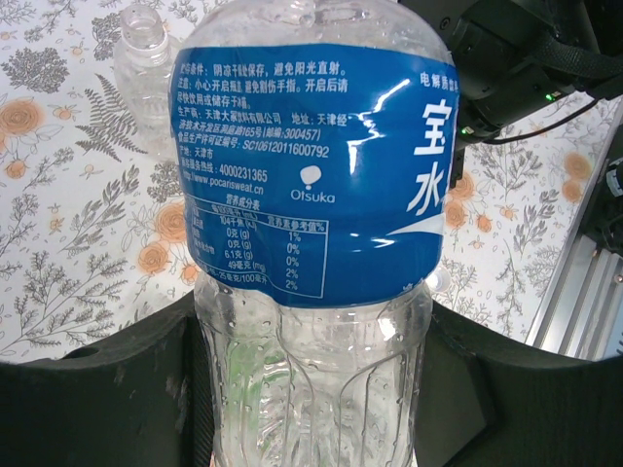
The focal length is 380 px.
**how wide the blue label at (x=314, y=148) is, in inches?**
2.1

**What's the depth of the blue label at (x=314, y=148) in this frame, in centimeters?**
6.3

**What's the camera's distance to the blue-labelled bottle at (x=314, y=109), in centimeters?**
6.2

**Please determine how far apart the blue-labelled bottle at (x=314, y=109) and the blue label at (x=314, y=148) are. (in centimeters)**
0.6

